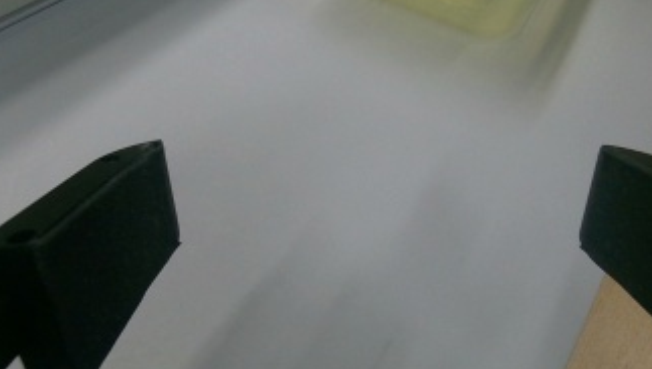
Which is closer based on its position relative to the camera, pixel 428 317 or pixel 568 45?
pixel 428 317

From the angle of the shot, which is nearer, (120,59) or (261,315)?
(261,315)

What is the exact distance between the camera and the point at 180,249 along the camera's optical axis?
0.470 feet

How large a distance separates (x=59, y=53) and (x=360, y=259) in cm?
15.5

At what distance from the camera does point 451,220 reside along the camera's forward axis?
0.150m

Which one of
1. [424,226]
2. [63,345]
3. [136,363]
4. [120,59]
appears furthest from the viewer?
[120,59]

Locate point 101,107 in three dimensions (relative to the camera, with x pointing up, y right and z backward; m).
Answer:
(0.030, -0.087, -0.174)

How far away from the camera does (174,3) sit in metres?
0.210

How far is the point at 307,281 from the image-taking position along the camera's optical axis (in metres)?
0.138

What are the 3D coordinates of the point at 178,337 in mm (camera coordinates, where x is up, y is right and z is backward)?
(-44, -42, -129)

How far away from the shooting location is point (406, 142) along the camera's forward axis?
169 millimetres

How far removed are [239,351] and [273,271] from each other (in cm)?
2.5

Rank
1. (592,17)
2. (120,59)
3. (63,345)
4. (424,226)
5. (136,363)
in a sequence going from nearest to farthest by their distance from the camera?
(63,345) → (136,363) → (424,226) → (120,59) → (592,17)

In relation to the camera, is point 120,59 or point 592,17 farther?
point 592,17

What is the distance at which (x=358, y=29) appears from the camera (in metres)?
0.203

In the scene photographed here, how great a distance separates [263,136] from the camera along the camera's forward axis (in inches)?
6.64

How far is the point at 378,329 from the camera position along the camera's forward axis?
130mm

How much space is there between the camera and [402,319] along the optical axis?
13.2cm

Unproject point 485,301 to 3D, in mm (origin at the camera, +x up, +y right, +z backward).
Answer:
(-37, 50, -135)

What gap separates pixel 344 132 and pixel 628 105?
0.414 ft

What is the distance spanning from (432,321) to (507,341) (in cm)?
2.3

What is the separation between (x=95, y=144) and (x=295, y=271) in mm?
90

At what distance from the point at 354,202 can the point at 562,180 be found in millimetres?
80
